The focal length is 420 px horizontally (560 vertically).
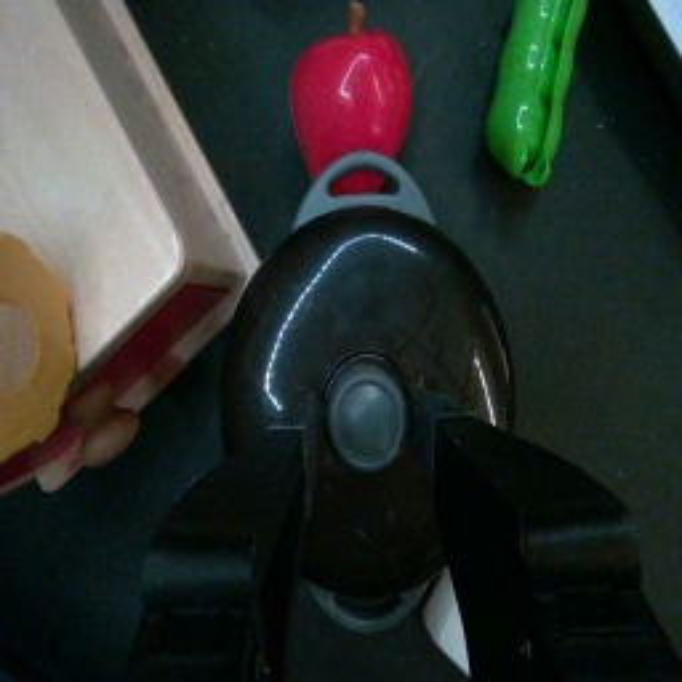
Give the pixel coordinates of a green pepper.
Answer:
[539,86]

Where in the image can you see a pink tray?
(110, 203)

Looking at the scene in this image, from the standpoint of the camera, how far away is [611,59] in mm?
185

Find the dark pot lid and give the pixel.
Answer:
[379,387]

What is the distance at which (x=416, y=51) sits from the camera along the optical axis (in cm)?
18.9
